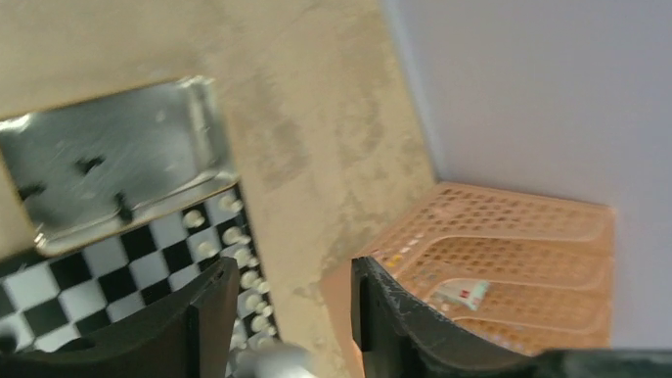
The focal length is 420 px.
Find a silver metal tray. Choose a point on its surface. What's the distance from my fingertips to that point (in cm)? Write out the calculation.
Where the fingertips would meet: at (300, 266), depth ≈ 14.8 cm
Silver metal tray: at (118, 157), depth ≈ 40.8 cm
Forward = object depth - fingertip depth = 40.8 - 14.8 = 26.0 cm
Right of the fingertips ≈ -19.1 cm
Down from the fingertips ≈ -6.2 cm
Total distance = sqrt(forward^2 + right^2 + down^2) = sqrt(26.0^2 + (-19.1)^2 + (-6.2)^2) = 32.9 cm
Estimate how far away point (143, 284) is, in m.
0.43
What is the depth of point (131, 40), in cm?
40.2
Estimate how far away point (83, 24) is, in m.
0.38
